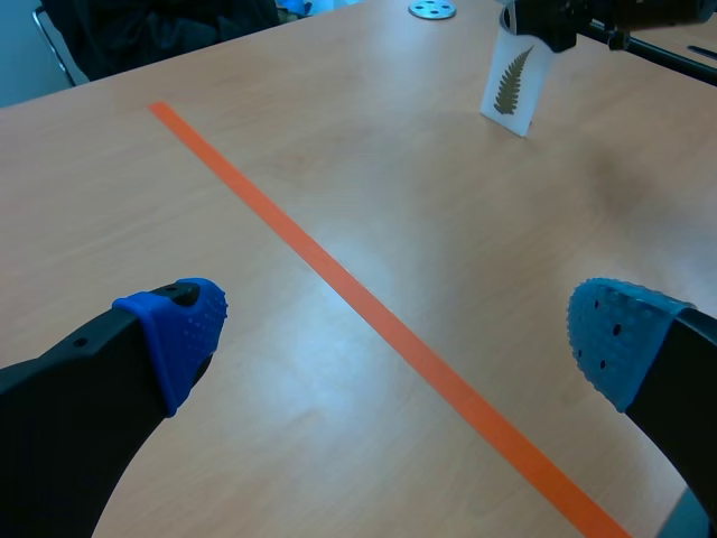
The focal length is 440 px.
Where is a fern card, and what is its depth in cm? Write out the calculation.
Pixel: (521, 62)
Edge pixels: (498, 122), (527, 35)
Size in pixels = sqrt((527 - 498)^2 + (122 - 35)^2) = 92 px
Actual size ≈ 8.7 cm
Depth = focal length * actual size / size in pixels = 440 * 8.7 / 92 = 41.6 cm
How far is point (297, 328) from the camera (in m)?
0.32
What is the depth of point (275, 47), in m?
0.56
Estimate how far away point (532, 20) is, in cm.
38.7
